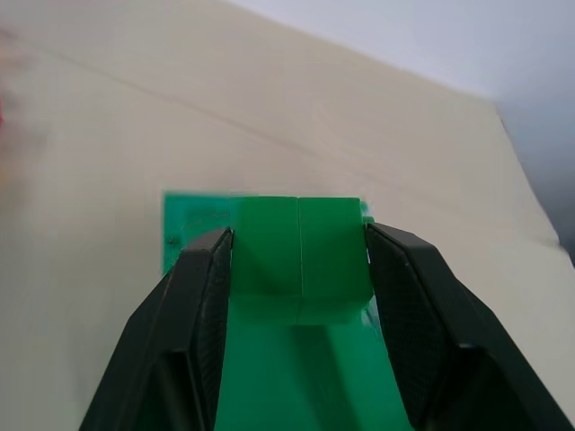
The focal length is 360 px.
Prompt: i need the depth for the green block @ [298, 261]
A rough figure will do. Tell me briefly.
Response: Roughly 96 millimeters from the viewpoint.

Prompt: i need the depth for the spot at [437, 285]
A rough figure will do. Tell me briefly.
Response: Roughly 66 millimeters from the viewpoint.

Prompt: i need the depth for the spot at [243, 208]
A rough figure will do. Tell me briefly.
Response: Roughly 102 millimeters from the viewpoint.

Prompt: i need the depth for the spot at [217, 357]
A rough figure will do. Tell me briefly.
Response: Roughly 76 millimeters from the viewpoint.

